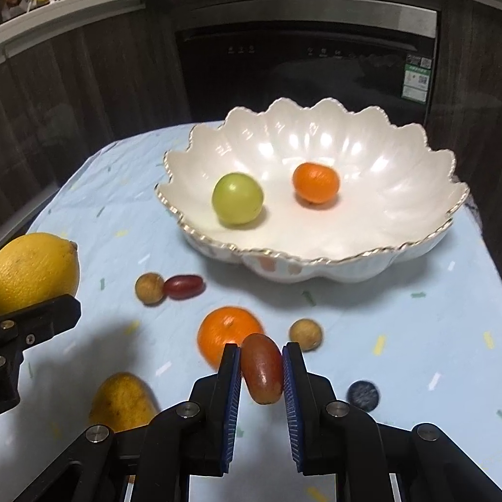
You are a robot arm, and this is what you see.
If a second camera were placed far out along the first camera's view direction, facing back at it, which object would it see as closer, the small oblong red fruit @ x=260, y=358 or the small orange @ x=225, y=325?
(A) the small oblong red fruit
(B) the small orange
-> B
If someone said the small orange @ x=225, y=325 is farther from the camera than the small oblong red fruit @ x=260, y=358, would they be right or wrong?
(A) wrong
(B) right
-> B
